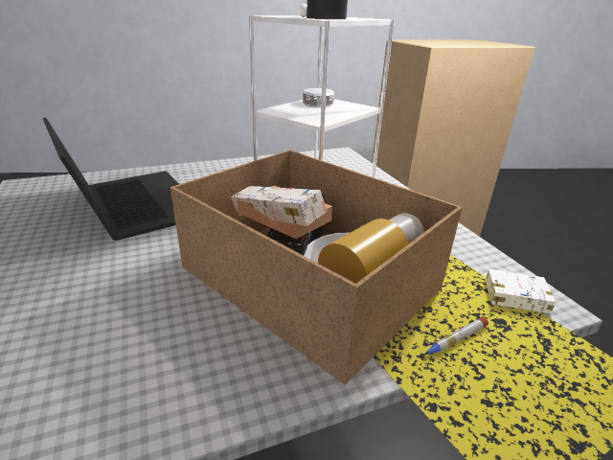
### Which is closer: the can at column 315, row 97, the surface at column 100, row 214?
The surface at column 100, row 214, it seems.

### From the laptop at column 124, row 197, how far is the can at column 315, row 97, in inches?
Somewhere around 21.7 inches.

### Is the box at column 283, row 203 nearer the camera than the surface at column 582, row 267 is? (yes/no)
yes

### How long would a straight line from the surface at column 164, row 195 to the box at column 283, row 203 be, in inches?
20.6 inches or so.

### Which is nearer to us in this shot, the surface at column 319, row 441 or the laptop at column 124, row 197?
The nearer one is the laptop at column 124, row 197.

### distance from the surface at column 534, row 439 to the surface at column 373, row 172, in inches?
30.8 inches

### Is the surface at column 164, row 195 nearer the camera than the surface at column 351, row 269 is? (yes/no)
no

